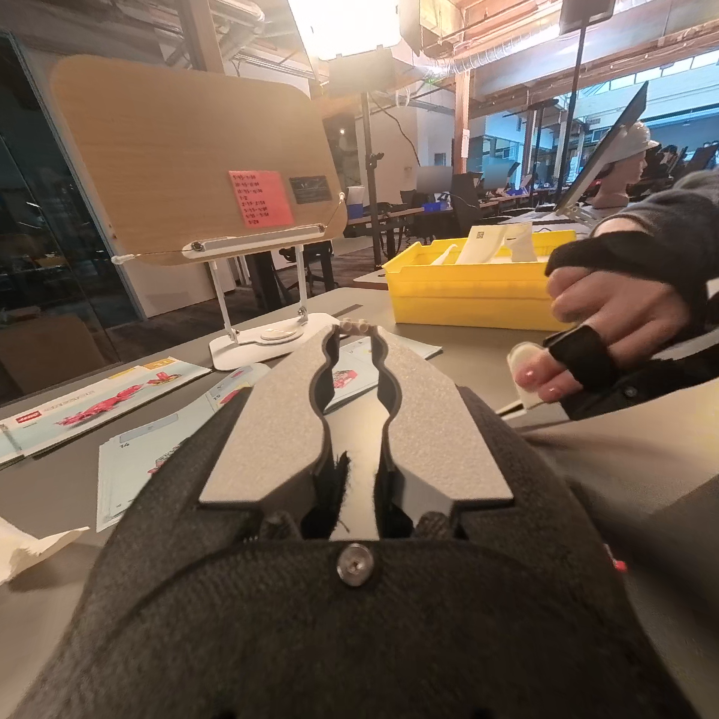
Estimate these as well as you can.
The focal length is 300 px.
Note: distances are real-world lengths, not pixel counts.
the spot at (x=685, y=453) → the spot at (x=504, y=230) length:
39 cm
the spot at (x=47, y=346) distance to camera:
205 cm
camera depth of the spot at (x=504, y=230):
49 cm
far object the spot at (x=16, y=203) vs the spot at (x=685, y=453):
the spot at (x=16, y=203)
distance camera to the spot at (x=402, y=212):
269 cm
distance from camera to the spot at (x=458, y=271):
44 cm
